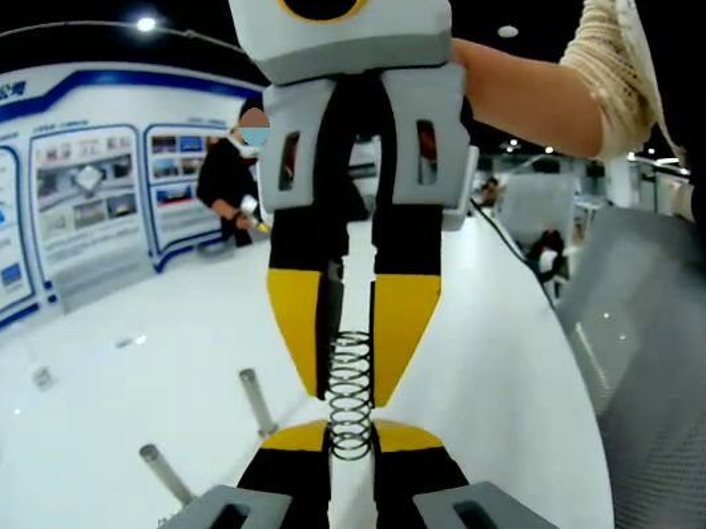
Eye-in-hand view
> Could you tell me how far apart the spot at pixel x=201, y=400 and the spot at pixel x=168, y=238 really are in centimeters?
224.5 centimetres.
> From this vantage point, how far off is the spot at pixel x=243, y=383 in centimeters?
16.1 centimetres.
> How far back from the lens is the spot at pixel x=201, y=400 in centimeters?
21.4 centimetres.
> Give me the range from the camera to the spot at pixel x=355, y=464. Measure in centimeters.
14.6 centimetres.
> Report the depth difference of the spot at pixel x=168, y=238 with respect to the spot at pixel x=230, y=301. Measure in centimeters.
145.4 centimetres.
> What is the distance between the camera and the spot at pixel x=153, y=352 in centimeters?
30.8 centimetres.
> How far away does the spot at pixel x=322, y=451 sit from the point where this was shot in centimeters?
7.2 centimetres.
